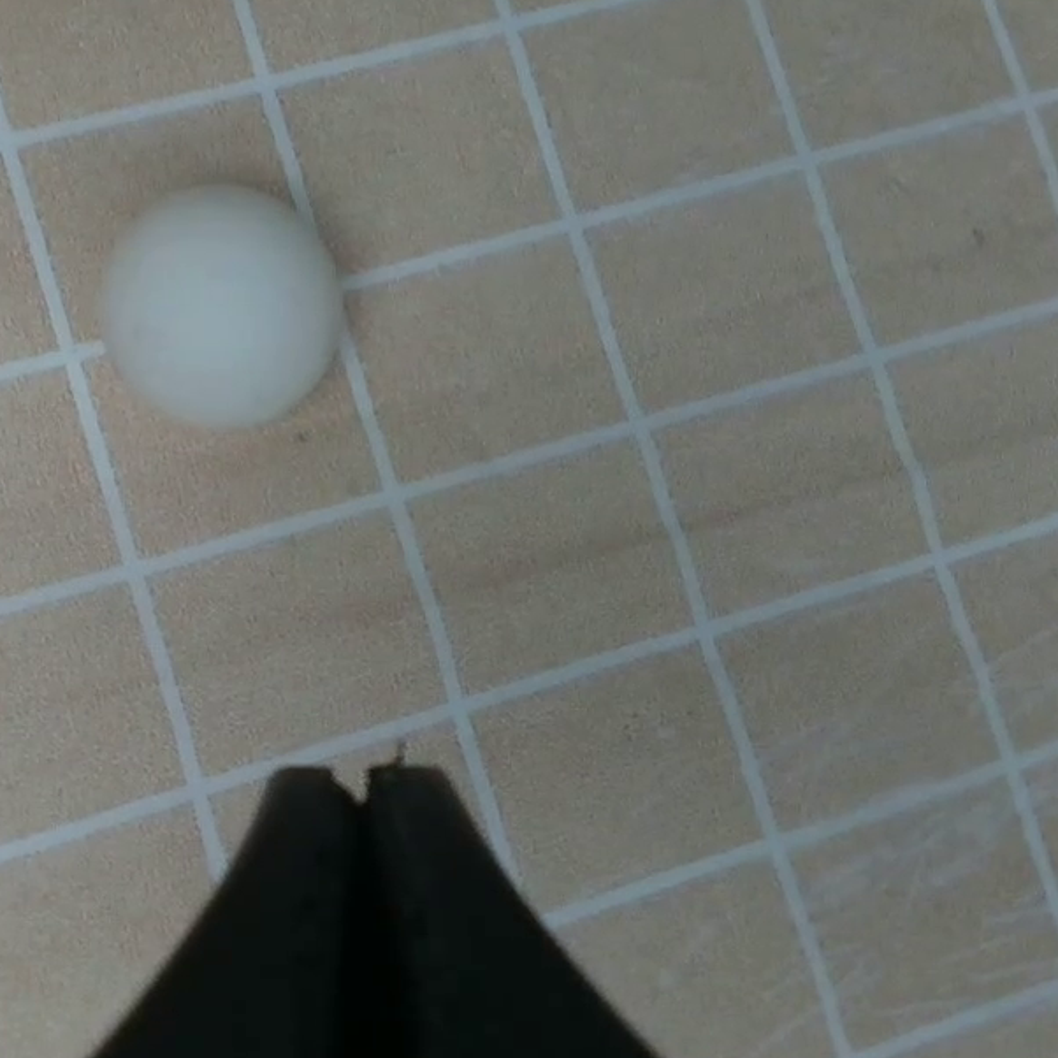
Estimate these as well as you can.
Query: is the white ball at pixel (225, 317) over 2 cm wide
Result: Yes.
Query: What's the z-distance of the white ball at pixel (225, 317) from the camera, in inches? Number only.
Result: 9.7
